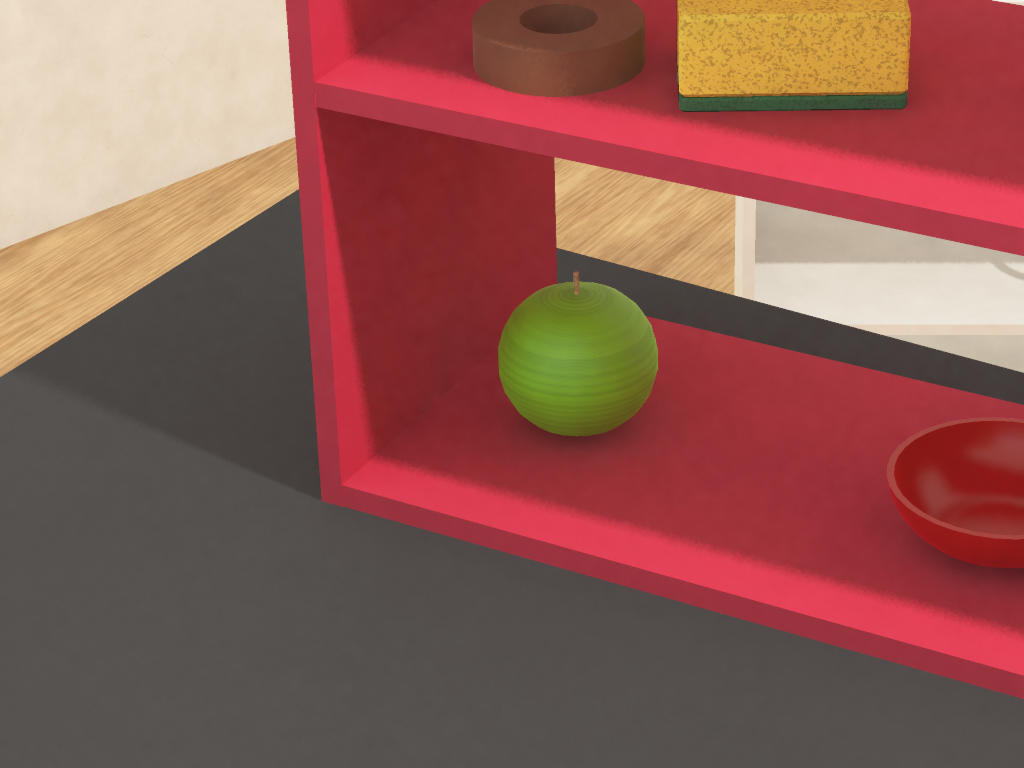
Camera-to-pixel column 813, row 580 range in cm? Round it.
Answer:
From the viewpoint of this photo, pixel column 813, row 580 is 116 centimetres away.
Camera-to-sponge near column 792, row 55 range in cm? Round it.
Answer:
From the viewpoint of this photo, the sponge near column 792, row 55 is 109 centimetres away.
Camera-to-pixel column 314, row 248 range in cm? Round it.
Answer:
From the viewpoint of this photo, pixel column 314, row 248 is 118 centimetres away.
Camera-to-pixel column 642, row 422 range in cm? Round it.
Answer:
From the viewpoint of this photo, pixel column 642, row 422 is 128 centimetres away.
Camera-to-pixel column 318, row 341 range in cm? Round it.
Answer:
From the viewpoint of this photo, pixel column 318, row 341 is 121 centimetres away.
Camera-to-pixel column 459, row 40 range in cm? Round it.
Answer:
From the viewpoint of this photo, pixel column 459, row 40 is 118 centimetres away.
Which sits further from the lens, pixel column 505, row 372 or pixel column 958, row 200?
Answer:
Of pixel column 958, row 200 and pixel column 505, row 372, the camera is farther from pixel column 505, row 372.
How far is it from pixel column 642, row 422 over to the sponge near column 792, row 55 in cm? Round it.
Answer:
The distance from pixel column 642, row 422 to the sponge near column 792, row 55 is 24 centimetres.
